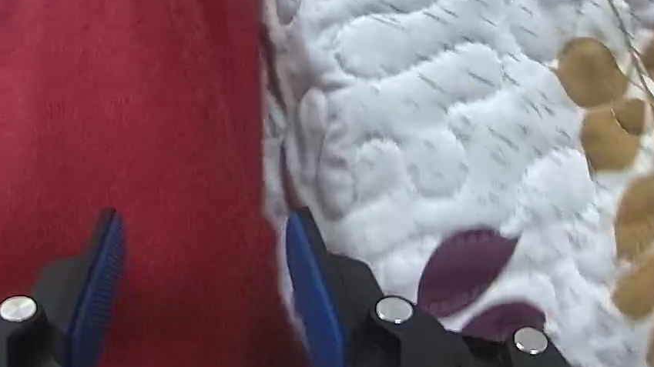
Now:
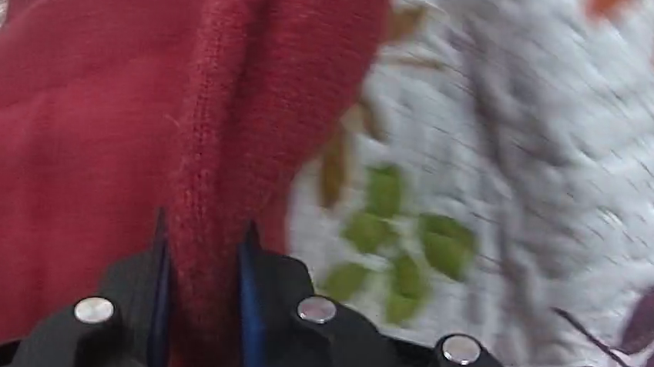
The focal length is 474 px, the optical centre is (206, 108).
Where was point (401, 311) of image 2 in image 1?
hidden
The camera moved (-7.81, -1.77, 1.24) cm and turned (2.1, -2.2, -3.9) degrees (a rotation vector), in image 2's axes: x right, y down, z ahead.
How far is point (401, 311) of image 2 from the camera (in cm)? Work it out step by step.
In image 1: hidden, so can't triangulate
Depth ≈ 16.3 cm
